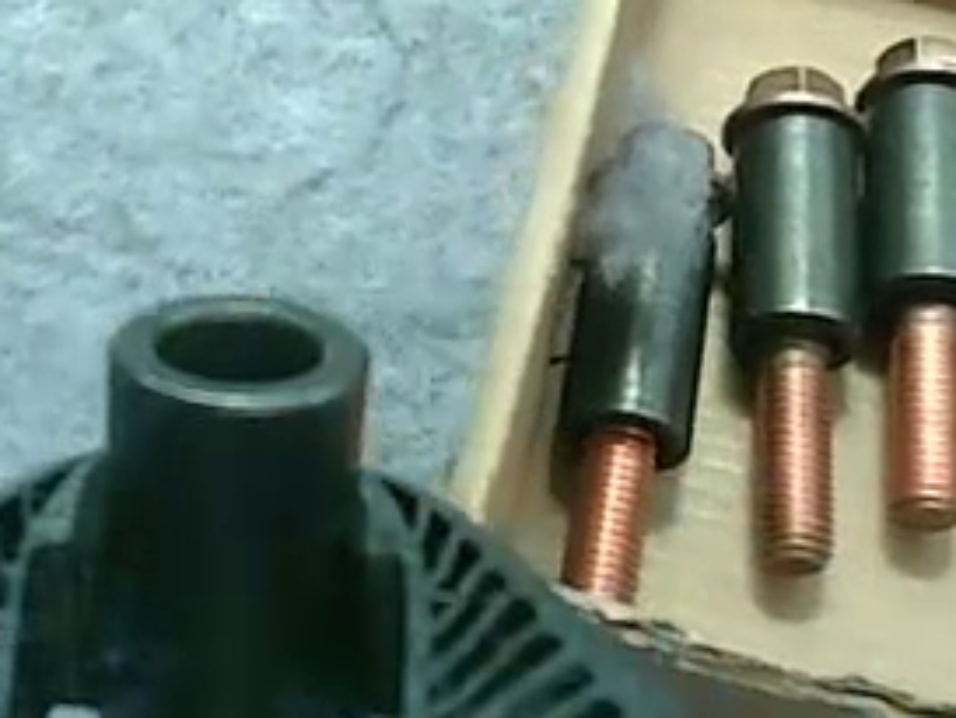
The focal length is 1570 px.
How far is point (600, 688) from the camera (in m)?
0.097
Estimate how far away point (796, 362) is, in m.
0.215
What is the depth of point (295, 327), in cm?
11.9
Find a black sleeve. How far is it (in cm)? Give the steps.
Position in the image: (236, 569)
Opposite edges: (82, 562), (369, 562)
Span in the image = 369 − 82 = 287 px
True span ≈ 2.1 cm
Depth = focal length × true span / span in the image = 1570 × 2.1 / 287 = 11.5 cm
